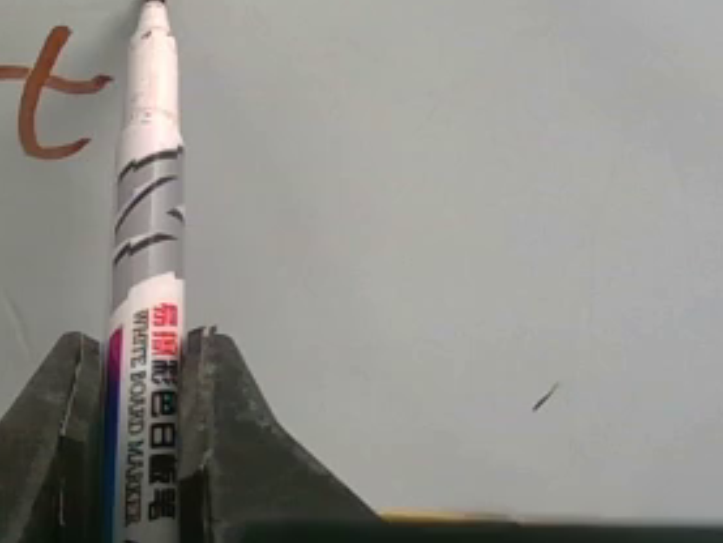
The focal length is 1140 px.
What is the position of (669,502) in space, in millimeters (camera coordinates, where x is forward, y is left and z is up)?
(318, -81, -61)

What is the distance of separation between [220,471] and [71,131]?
124 millimetres

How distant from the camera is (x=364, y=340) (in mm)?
255

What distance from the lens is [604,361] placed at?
0.893 ft

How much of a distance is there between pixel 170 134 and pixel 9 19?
4.3 centimetres

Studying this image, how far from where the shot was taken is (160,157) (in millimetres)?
160

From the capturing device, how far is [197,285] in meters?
0.235

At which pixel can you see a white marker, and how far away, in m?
(144,241), 0.150 m

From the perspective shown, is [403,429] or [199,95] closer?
[199,95]

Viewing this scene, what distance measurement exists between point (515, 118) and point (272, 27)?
2.02 inches

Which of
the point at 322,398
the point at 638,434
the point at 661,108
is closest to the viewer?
the point at 661,108

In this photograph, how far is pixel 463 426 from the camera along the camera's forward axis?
0.929ft

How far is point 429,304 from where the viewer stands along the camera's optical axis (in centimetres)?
25.0

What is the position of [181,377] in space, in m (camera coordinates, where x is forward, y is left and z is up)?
(0.136, 0.022, -0.013)

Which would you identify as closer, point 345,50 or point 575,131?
point 345,50

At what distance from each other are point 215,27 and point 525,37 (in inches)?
2.17

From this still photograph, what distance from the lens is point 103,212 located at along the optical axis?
0.217 meters

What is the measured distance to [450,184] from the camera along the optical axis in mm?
226
